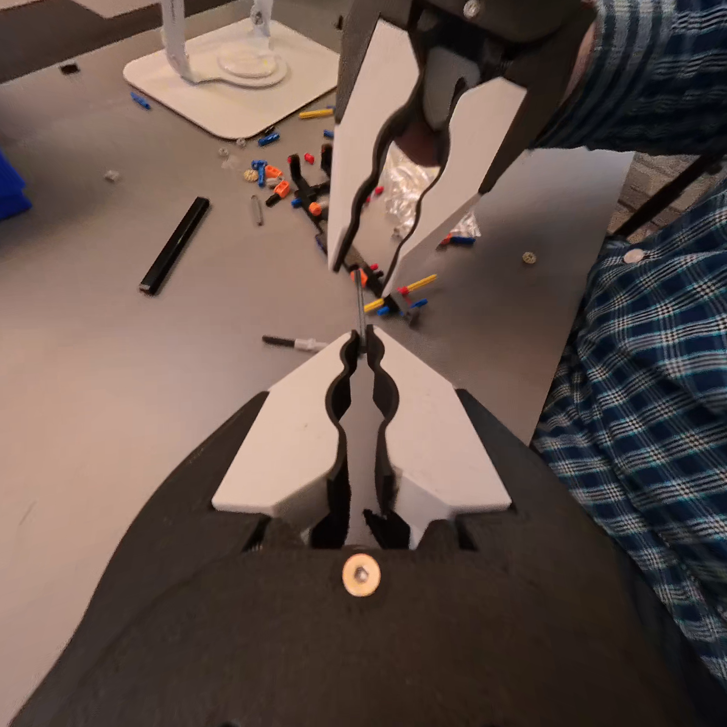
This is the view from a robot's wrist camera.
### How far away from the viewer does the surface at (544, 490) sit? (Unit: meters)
0.066

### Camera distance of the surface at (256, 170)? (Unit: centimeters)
29.1

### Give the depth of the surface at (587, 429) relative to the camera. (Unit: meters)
0.230

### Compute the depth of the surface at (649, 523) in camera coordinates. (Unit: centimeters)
19.9

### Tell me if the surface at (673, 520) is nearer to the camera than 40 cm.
yep

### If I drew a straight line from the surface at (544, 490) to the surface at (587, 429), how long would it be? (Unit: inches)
8.2

